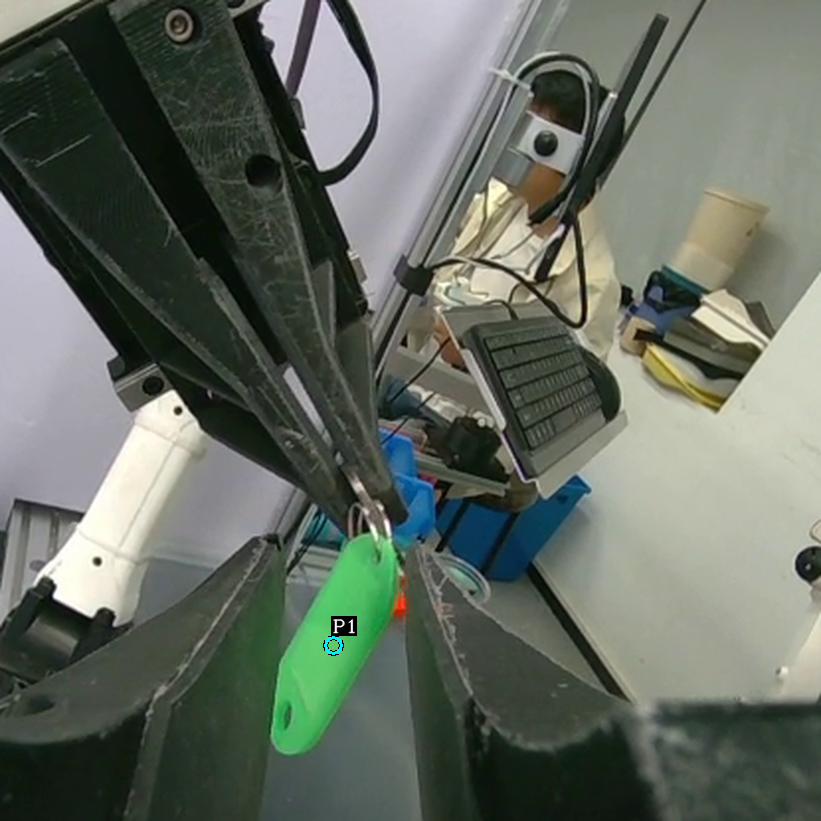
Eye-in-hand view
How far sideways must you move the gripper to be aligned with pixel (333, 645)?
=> 1 mm to the left
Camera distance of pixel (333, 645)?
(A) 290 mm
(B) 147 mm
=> B
